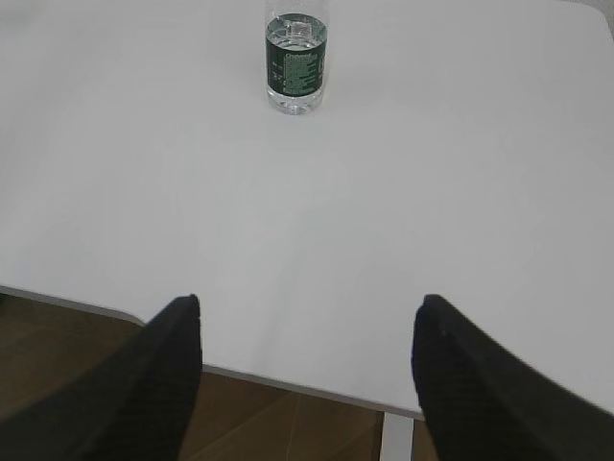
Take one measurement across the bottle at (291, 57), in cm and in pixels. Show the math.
Actual size ≈ 5.7 cm
Edges: (266, 57), (325, 57)
Size in the image = 325 − 266 = 59 px
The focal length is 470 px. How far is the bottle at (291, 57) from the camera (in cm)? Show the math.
Depth = focal length × actual size ÷ size in the image = 470 × 5.7 ÷ 59 = 45.4 cm
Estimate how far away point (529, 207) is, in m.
0.440
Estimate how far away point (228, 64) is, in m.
0.537
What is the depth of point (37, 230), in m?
0.392
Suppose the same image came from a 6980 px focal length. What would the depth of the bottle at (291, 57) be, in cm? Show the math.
Depth = focal length × actual size ÷ size in the image = 6980 × 5.7 ÷ 59 = 674.3 cm
